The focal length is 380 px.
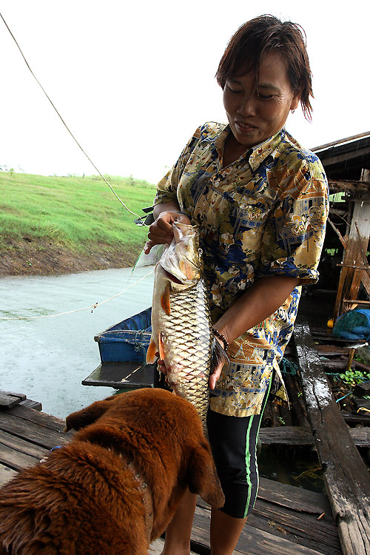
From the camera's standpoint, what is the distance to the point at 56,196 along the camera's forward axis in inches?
960

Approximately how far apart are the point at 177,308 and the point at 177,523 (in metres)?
1.26

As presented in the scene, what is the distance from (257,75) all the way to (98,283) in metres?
16.0

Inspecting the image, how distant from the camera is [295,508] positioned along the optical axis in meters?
3.11

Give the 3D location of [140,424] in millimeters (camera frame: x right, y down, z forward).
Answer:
(-177, 580, 1509)

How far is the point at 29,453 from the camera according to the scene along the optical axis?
3.39 m

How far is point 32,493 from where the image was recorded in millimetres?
1251

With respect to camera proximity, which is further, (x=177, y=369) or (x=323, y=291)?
(x=323, y=291)

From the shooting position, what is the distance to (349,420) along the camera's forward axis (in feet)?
21.3

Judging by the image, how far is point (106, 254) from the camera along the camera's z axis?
70.2 feet

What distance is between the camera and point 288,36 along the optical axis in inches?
66.1

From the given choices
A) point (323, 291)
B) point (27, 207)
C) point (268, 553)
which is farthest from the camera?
point (27, 207)

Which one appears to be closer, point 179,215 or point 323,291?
point 179,215

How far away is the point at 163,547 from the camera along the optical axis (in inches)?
97.0

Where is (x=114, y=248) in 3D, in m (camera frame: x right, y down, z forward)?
(-4.11, -1.70, 22.20)

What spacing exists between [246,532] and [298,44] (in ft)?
9.88

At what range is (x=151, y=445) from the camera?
4.77ft

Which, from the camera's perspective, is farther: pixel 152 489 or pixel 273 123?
pixel 273 123

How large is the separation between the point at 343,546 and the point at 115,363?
6.47 metres

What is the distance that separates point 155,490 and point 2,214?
19560 millimetres

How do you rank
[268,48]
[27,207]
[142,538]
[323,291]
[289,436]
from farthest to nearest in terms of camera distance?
[27,207] > [323,291] > [289,436] > [268,48] > [142,538]

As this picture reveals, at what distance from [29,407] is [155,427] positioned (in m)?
3.25

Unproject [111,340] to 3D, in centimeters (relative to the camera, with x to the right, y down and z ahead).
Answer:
(-160, 138, 832)
